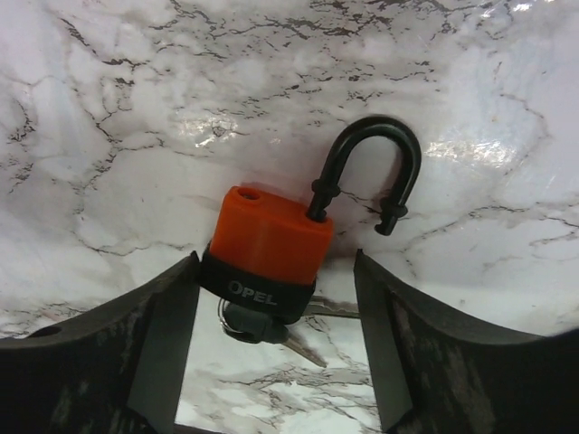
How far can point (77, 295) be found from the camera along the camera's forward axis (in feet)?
0.626

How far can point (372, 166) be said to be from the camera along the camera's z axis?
12.9cm

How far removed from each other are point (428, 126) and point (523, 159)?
35mm

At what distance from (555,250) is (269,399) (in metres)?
0.170

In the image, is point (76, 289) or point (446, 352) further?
point (76, 289)

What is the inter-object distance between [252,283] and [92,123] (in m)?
0.088

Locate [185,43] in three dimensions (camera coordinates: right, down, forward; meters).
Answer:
(-0.035, -0.058, 0.116)

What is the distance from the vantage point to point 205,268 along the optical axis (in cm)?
13.3

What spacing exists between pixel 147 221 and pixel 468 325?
13.2 cm

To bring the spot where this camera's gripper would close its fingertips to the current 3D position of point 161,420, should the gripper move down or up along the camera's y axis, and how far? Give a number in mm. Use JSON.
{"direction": "down", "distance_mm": 40}

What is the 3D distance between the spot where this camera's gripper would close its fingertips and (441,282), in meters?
0.070

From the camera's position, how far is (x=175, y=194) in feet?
0.485

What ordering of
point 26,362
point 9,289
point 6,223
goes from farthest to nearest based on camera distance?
point 9,289, point 6,223, point 26,362

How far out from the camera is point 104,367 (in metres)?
0.073

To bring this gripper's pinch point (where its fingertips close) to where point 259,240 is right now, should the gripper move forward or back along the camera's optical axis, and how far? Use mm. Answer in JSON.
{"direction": "back", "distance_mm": 24}

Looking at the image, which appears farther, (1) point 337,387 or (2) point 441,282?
(1) point 337,387

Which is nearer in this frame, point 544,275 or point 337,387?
point 544,275

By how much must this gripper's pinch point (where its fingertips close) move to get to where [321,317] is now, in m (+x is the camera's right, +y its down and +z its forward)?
(0.020, 0.028, 0.023)

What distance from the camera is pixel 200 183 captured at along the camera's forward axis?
143mm

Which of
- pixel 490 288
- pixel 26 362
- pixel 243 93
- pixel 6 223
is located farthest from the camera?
pixel 6 223

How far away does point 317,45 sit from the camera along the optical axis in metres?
0.111

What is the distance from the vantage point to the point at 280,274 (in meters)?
0.129

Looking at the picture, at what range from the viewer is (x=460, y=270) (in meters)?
0.146

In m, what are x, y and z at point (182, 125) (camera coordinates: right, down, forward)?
(-0.041, -0.035, 0.131)

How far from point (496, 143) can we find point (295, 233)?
74 mm

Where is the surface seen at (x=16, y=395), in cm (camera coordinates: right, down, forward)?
(-4.2, 2.7, 5.3)

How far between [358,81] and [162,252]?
114 mm
